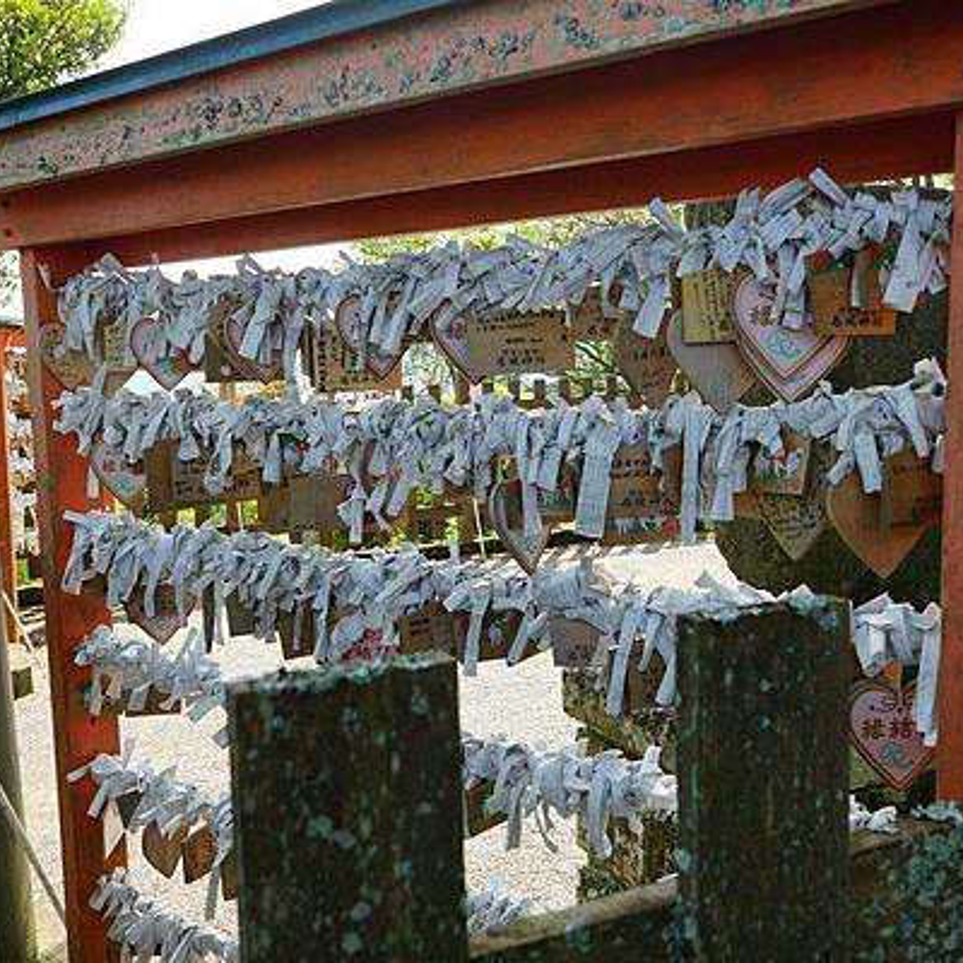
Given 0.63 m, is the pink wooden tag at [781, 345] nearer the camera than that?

no

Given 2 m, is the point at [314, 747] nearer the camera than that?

yes

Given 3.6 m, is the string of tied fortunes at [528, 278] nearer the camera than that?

yes

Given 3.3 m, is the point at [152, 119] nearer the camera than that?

yes

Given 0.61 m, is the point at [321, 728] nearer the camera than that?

no

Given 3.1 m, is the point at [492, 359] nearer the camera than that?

yes

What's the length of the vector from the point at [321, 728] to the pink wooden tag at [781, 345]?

approx. 0.66 m

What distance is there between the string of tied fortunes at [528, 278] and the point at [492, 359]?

approx. 0.10 m

